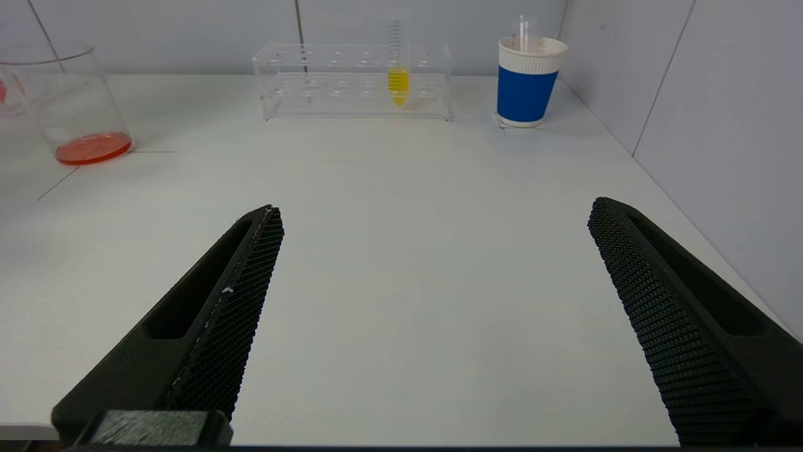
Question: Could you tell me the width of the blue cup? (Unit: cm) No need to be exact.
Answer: Around 6 cm across.

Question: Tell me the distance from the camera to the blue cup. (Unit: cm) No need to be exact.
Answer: 45 cm from the camera.

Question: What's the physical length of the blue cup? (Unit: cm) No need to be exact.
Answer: close to 11 cm

